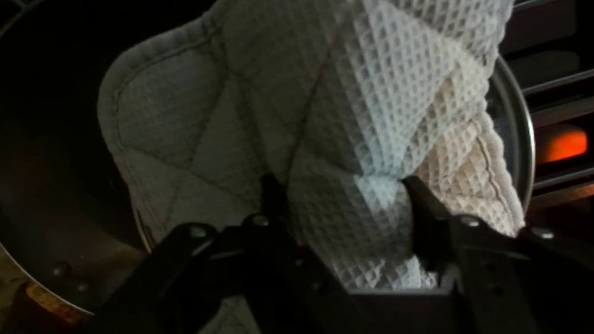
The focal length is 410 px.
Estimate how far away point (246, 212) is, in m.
0.162
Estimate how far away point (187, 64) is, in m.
0.150
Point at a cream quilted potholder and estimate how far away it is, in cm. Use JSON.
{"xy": [316, 86], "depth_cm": 12.8}
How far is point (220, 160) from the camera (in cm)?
15.9
